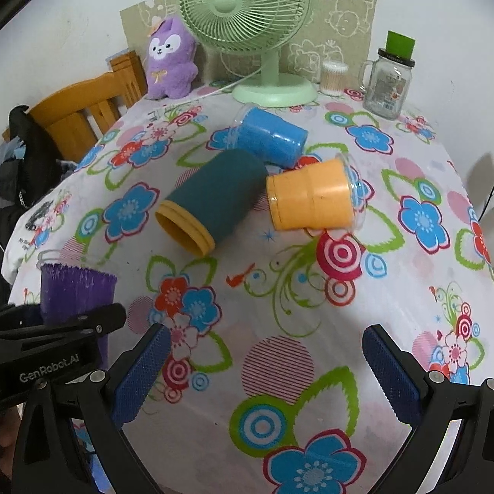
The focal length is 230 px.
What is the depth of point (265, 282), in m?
0.210
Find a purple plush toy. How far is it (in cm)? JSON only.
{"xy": [171, 71], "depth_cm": 35.2}
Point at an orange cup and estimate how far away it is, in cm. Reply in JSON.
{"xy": [313, 196], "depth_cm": 18.9}
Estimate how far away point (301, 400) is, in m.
0.163
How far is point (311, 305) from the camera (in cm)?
19.9
